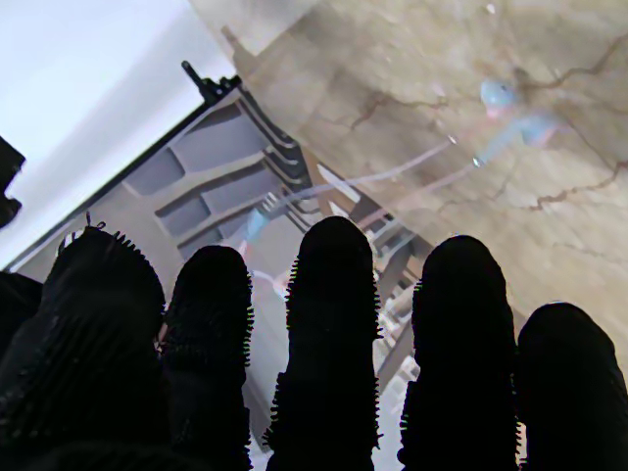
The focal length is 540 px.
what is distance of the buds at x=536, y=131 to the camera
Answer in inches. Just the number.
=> 11.3
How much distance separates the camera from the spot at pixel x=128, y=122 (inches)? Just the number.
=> 63.9
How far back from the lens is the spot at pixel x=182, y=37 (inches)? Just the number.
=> 61.5
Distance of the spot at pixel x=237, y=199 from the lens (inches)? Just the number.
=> 37.4
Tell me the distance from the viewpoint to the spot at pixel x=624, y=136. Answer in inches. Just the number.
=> 9.2
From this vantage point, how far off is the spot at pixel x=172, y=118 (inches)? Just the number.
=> 65.6
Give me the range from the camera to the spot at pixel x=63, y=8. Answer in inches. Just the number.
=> 55.3
